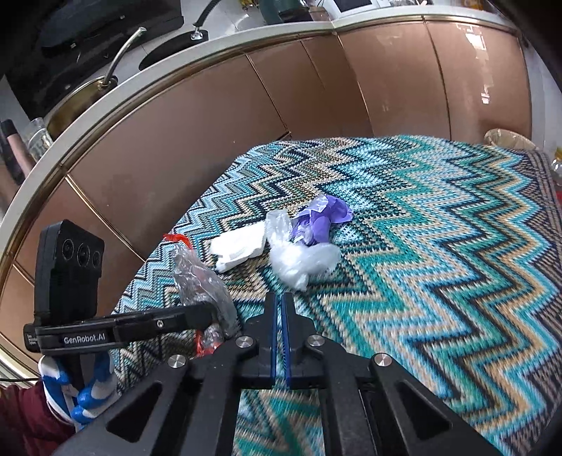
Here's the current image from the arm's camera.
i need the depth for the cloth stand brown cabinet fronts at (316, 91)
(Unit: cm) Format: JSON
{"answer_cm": 65.7}
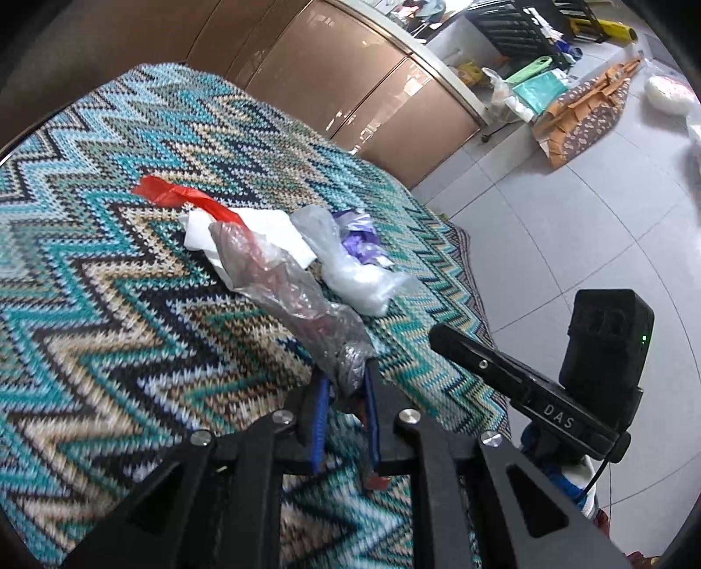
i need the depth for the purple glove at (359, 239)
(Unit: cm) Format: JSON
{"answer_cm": 20.3}
